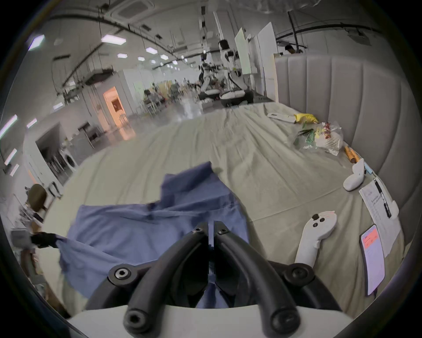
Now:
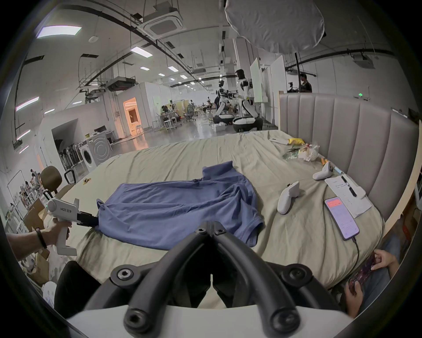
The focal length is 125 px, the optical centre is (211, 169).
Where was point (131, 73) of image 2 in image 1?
[108, 63]
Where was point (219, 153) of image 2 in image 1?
[195, 144]
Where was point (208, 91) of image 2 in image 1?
[192, 69]
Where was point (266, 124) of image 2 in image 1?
[258, 96]
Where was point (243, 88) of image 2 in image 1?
[228, 58]
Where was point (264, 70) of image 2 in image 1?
[250, 40]
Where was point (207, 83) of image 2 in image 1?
[191, 60]
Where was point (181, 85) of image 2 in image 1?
[163, 66]
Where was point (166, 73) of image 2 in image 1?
[146, 56]
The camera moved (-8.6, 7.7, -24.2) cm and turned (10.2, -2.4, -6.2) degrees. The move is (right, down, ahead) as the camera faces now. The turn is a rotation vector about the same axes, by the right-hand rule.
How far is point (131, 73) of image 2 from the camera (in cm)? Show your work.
Same point in image 1: (108, 63)
Lens distortion: too large to triangulate
Estimated depth ≈ 457.0 cm
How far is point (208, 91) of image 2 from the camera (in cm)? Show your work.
Same point in image 1: (192, 69)
Lens distortion: too large to triangulate
Estimated depth ≈ 603.9 cm
